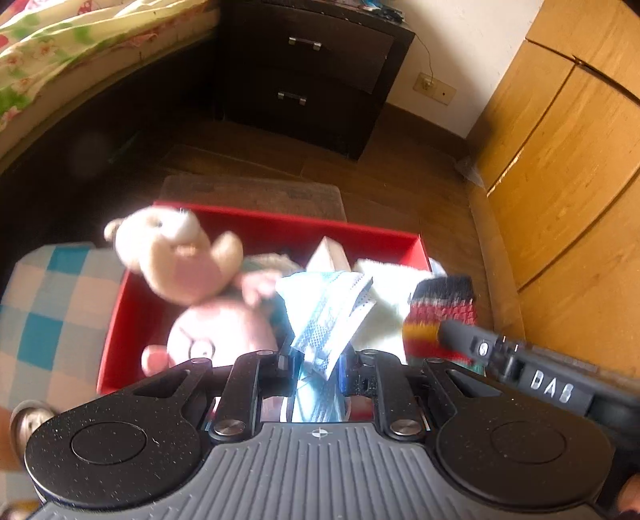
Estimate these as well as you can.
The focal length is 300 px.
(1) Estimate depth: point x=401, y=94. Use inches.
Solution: 41.5in
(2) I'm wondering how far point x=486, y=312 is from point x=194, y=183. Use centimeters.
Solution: 77.1cm
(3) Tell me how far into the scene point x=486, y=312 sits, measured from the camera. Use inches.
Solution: 29.0in
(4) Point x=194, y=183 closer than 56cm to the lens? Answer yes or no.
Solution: Yes
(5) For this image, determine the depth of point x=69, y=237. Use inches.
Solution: 20.5in
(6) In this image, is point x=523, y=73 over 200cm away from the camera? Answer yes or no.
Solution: No
